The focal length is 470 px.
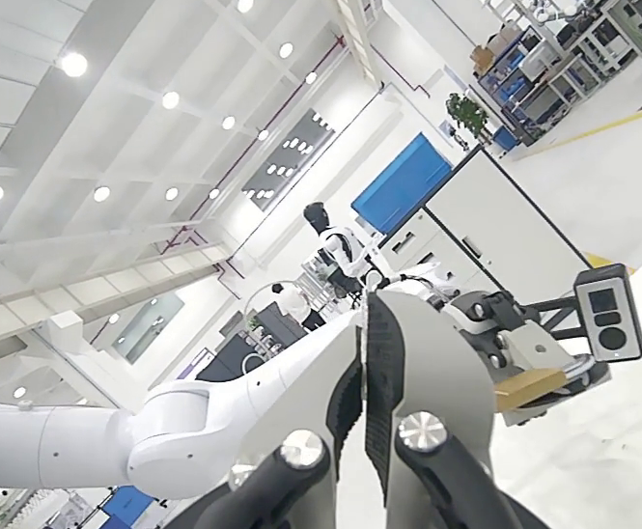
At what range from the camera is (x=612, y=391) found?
410 millimetres

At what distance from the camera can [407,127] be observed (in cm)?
685.3

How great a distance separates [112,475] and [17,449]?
4.22 inches

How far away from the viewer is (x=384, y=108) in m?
7.034

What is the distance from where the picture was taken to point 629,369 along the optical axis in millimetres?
413

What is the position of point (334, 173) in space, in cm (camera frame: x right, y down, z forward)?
(23.2, -133.4, 691.2)

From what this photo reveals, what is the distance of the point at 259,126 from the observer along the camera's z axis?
697.9 centimetres

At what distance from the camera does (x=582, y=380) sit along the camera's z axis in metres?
0.307

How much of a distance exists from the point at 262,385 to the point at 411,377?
16.34 inches

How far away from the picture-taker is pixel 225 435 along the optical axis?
1.577ft

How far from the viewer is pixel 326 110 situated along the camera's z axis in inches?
279.49

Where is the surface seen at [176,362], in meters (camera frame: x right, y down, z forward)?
(-2.204, 1.478, 7.057)

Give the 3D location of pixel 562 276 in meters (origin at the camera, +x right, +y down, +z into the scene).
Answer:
(1.103, 0.045, 2.061)

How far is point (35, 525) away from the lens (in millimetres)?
5653
